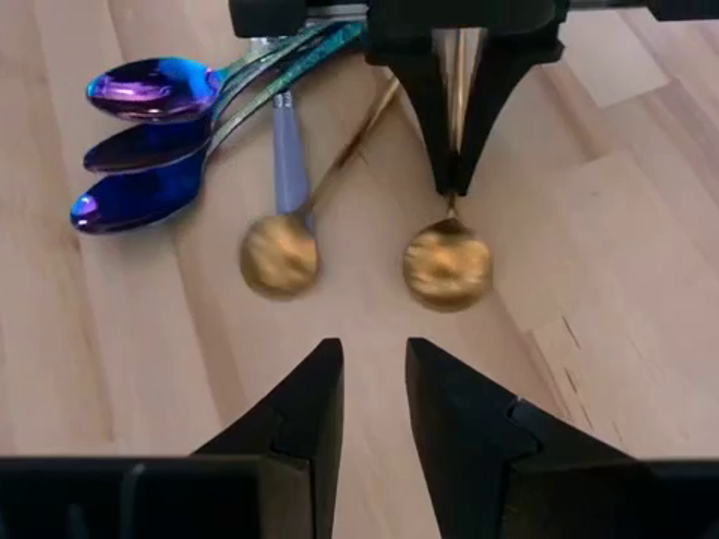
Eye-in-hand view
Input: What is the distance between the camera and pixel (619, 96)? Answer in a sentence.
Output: The camera is 10.2in from pixel (619, 96).
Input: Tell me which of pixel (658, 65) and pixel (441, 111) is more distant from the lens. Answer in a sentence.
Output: That would be pixel (658, 65).
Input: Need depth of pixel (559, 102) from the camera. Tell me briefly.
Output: 10.2in.
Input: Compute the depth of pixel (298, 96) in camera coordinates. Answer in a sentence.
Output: The camera is 10.5in from pixel (298, 96).
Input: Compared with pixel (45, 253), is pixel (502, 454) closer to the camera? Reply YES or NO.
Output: YES
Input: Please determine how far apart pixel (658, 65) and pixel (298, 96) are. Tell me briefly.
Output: Straight line: 7.6in.
